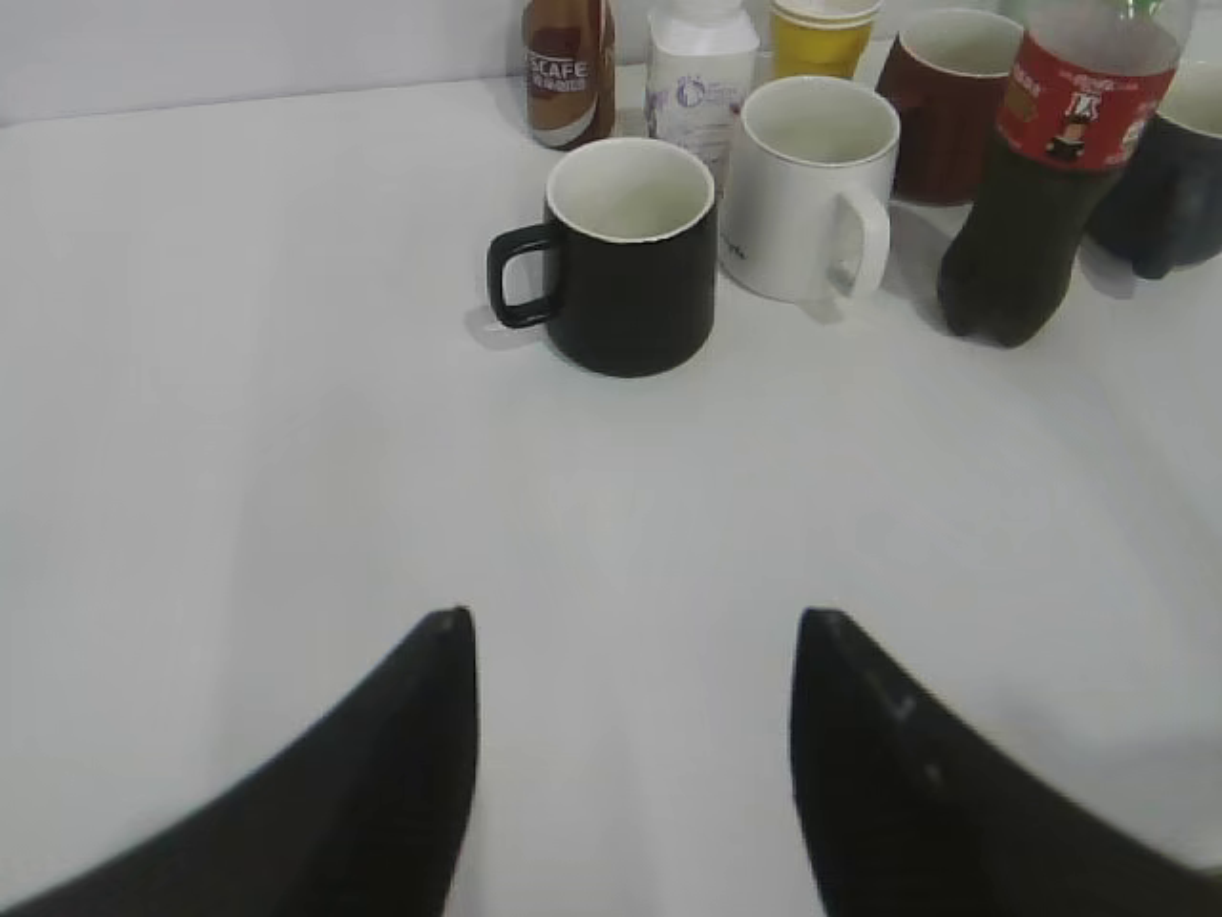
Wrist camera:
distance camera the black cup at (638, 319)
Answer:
About 45.4 cm
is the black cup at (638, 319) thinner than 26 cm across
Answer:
Yes
